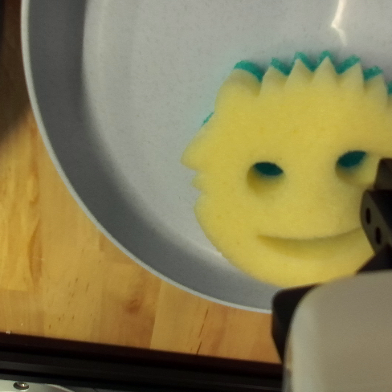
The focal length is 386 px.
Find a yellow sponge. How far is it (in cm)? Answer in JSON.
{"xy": [308, 131], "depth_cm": 14.6}
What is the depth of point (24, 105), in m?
0.18
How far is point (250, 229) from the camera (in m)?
0.17
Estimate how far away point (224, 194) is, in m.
0.16
